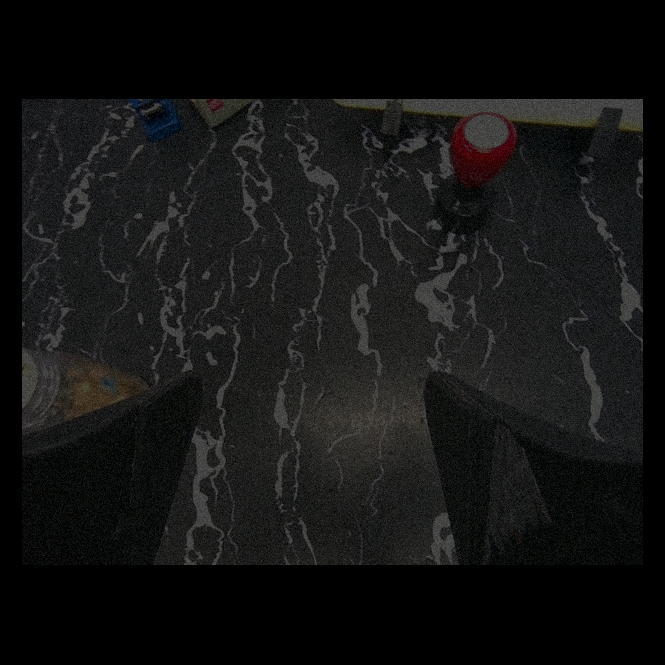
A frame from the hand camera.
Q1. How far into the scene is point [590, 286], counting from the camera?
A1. roughly 10.1 inches

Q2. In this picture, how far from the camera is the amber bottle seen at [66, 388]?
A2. roughly 7.6 inches

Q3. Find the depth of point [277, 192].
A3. roughly 12.2 inches

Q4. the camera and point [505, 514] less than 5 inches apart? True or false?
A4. true

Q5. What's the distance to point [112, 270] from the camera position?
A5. roughly 12.0 inches

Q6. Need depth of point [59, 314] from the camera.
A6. roughly 11.8 inches

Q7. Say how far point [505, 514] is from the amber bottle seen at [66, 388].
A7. roughly 8.1 inches

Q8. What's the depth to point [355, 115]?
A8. roughly 12.9 inches

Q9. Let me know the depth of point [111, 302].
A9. roughly 11.7 inches

